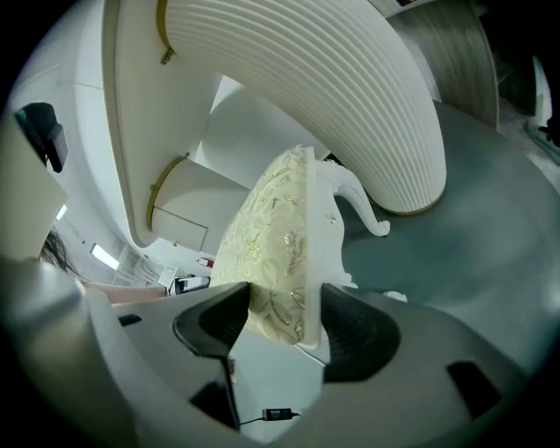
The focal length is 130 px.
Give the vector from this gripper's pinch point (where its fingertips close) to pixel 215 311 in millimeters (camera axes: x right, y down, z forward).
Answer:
(-26, -10, -53)

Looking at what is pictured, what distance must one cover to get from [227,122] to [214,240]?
56.4 centimetres

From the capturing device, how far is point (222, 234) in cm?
50.2

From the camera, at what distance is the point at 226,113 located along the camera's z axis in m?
0.495

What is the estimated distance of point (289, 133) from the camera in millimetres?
582

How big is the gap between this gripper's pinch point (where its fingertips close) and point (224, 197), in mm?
491

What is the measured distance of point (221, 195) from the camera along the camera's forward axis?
0.507 m

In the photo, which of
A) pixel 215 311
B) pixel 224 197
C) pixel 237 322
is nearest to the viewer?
pixel 215 311

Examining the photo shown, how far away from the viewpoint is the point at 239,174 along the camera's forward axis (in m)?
0.771

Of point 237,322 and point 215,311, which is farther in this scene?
point 237,322

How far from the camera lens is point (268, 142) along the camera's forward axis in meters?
0.618

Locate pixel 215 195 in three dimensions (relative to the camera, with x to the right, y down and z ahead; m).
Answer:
(-0.267, -0.109, 0.492)

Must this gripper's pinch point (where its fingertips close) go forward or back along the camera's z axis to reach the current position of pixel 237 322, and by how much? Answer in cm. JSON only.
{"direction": "back", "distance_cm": 3.1}

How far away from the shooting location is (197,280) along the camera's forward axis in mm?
290

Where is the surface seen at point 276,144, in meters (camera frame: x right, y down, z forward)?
(-0.028, -0.407, 0.631)

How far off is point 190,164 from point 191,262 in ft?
7.040

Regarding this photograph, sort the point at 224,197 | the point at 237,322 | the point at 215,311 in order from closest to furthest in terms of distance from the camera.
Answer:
the point at 215,311 → the point at 237,322 → the point at 224,197

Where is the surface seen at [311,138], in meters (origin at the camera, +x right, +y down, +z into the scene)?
(0.149, -0.425, 0.593)

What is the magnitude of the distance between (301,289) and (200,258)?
219.8cm

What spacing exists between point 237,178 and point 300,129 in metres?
0.469

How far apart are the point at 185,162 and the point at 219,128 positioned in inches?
10.30

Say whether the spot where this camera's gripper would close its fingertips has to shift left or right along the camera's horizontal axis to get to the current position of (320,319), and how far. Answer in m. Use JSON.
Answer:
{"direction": "right", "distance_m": 0.033}

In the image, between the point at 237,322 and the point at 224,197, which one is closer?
the point at 237,322

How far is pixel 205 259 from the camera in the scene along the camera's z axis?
6.050ft

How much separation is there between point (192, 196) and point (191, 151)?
0.335 metres

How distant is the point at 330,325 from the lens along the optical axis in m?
0.070
